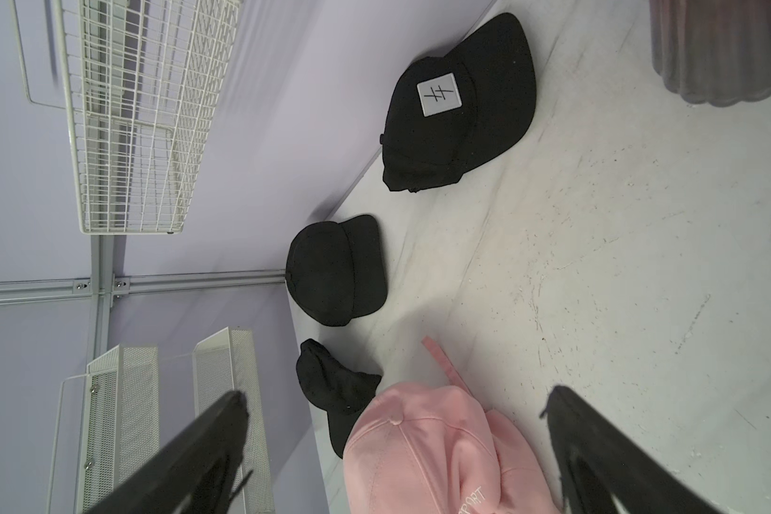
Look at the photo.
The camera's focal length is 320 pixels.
**Question:** How far do the arm's fingertips sit from the brim located at (494, 52)? Use centimeters. Roughly is fine. Digits only.
**Answer:** 41

**Question:** Is the black cap located at (460, 115) on the gripper's line, within 3.8 cm? Yes or no?
**Answer:** no

**Question:** What lateral and vertical jog brings the TCP onto the line toward the white tag? Use centimeters. Roughly is fine. Digits only. Use signs: + is right and up.
**Answer:** (+6, +5)

**Question:** 20 cm forward along the gripper axis — would that still leave it short of the white tag? Yes or no?
**Answer:** yes

**Question:** How much further along its pointing direction must the tool tip go to reach the level of the black cap located at (460, 115)? Use centimeters. Roughly is fine. Digits only.
**Answer:** 37

